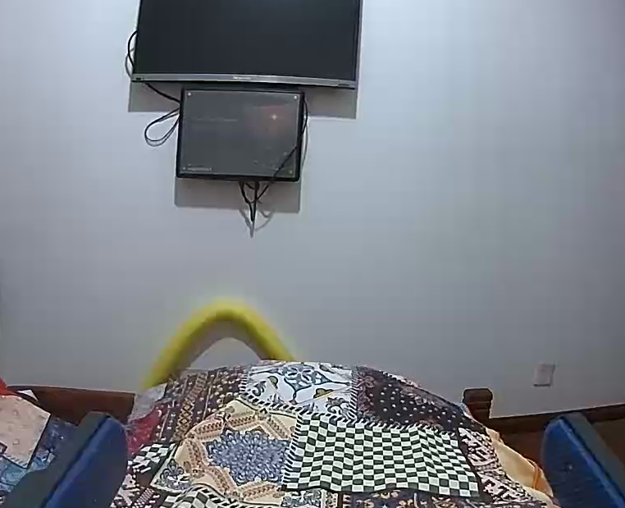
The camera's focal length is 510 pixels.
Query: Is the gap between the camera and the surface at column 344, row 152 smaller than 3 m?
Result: yes
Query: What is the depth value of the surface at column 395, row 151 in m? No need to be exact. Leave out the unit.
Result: 1.7
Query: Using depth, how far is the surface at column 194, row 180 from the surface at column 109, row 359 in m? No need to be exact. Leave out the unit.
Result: 0.7
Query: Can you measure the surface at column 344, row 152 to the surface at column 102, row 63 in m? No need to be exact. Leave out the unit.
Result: 0.9
